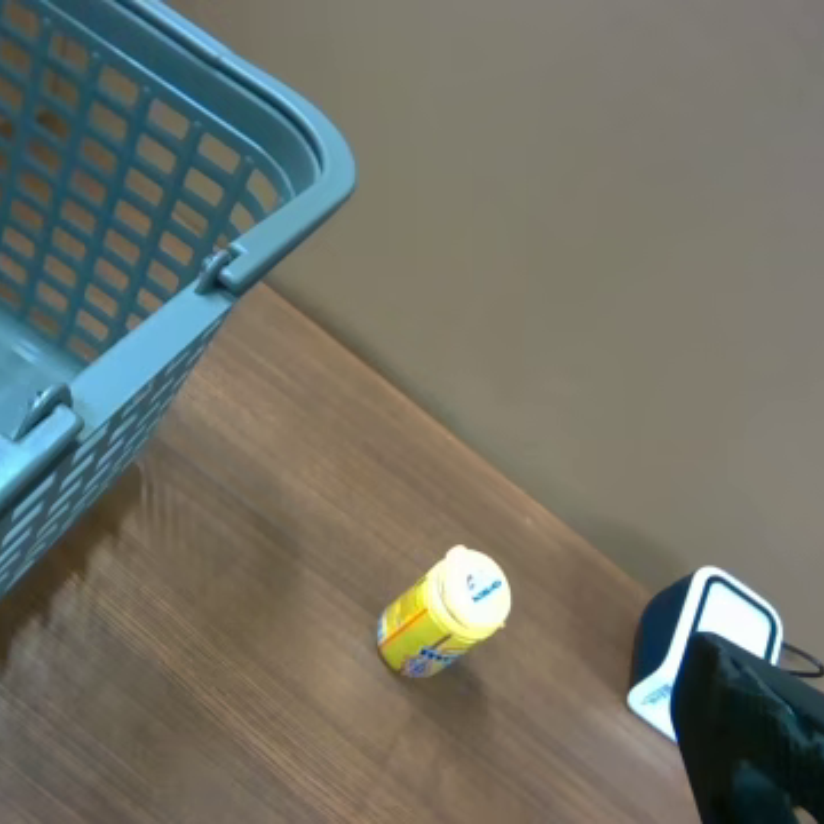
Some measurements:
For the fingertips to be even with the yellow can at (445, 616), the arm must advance 0.298 m.
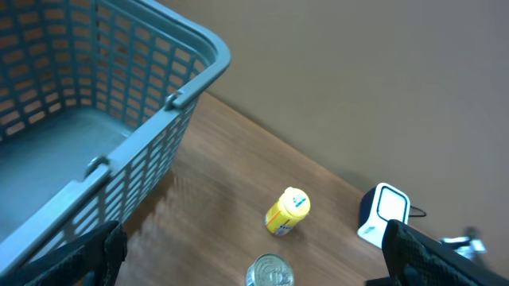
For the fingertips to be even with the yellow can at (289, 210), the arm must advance 0.283 m.
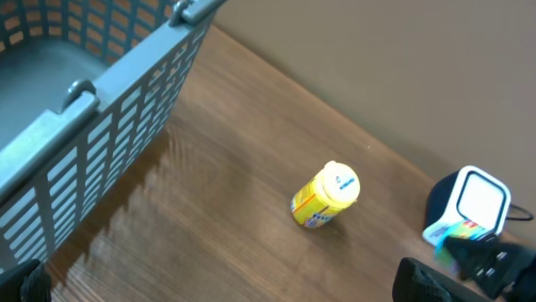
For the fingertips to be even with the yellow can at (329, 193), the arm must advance 0.290 m.
